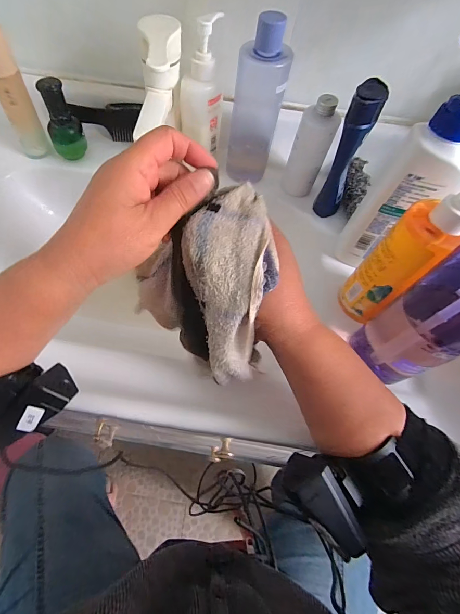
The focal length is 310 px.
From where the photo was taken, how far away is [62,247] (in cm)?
18.5

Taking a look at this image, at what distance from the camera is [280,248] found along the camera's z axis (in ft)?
0.810

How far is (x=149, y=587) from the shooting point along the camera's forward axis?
280 mm

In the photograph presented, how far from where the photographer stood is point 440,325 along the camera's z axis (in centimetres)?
29.2

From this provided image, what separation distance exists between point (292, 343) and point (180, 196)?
5.32 inches

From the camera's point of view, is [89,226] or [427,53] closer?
[89,226]

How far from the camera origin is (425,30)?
1.305 ft

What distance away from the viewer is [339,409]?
24.1 centimetres

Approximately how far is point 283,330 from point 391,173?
0.208 m

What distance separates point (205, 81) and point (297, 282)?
301mm

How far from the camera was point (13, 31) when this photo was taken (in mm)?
411

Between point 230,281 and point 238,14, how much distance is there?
1.300 feet

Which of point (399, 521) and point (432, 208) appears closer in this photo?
point (399, 521)

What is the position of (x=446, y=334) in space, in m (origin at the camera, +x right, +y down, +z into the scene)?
(0.182, 0.021, 0.287)

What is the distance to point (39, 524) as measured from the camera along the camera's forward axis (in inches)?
17.99

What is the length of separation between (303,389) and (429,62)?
1.550 feet

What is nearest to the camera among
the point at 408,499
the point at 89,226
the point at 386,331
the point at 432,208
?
the point at 89,226

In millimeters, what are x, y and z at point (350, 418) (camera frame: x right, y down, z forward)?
(84, 78, 239)

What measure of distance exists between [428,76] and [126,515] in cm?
119.6

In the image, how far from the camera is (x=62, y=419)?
557mm

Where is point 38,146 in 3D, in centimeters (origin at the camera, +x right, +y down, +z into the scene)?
(-29.6, -24.9, 43.9)

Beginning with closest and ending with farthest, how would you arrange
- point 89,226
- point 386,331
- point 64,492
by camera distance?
1. point 89,226
2. point 386,331
3. point 64,492

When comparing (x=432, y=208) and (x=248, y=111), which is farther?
(x=248, y=111)
